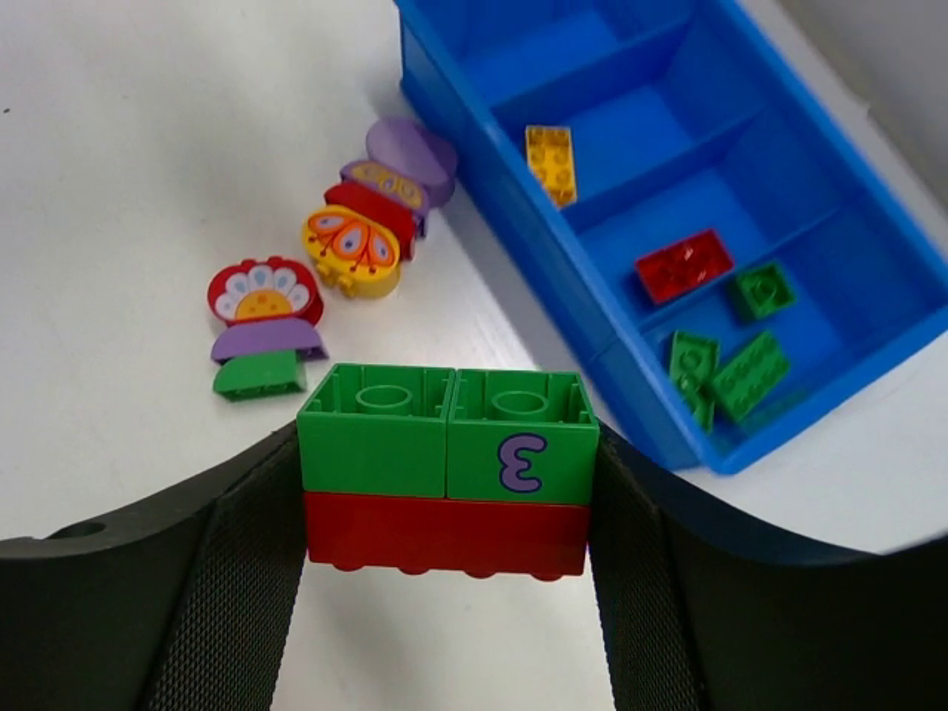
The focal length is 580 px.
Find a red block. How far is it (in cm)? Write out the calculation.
Pixel: (482, 539)
Edges: (306, 530), (586, 544)
Apparent span = sqrt((586 - 306)^2 + (544 - 530)^2) = 280 px
True span ≈ 6.2 cm
Distance = focal length * true span / apparent span = 580 * 6.2 / 280 = 12.8 cm
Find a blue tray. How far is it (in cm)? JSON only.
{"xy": [705, 166], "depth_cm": 42.3}
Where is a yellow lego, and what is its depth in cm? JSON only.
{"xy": [551, 163], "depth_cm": 39.5}
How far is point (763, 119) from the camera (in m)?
0.381
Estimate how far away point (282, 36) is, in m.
0.430
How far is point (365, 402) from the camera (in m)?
0.132
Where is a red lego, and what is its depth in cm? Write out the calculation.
Pixel: (353, 196)
Edges: (338, 185), (413, 240)
Apparent span = sqrt((413 - 338)^2 + (240 - 185)^2) = 93 px
True span ≈ 6.0 cm
Distance = focal length * true span / apparent span = 580 * 6.0 / 93 = 37.4 cm
